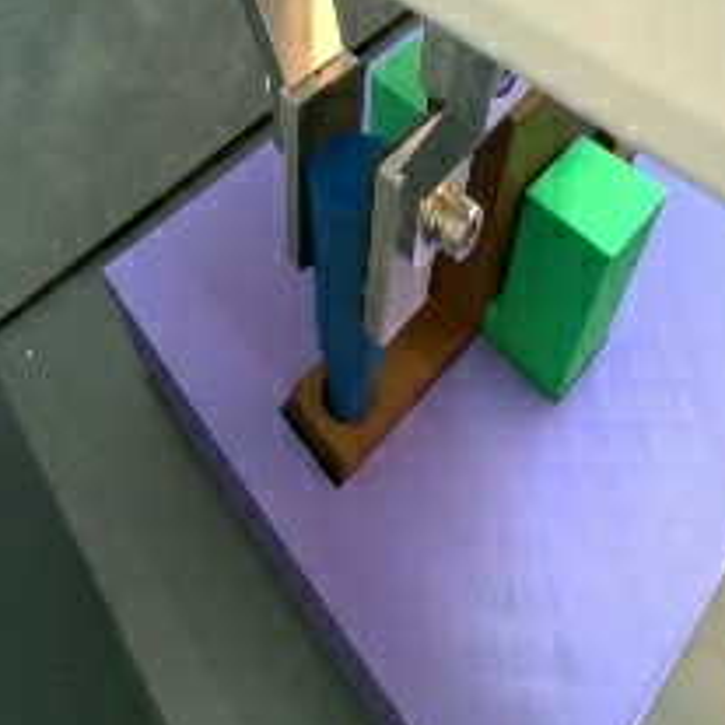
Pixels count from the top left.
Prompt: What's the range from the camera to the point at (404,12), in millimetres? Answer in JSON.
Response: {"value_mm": 429}

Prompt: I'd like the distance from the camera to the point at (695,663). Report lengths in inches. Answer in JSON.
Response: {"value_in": 8.4}

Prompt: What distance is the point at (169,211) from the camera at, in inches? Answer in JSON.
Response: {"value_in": 13.0}

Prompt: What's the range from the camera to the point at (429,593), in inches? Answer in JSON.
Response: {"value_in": 6.8}

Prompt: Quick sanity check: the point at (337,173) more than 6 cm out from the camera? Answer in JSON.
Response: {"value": true}

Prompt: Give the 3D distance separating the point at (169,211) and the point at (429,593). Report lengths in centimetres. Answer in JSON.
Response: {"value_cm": 24.5}

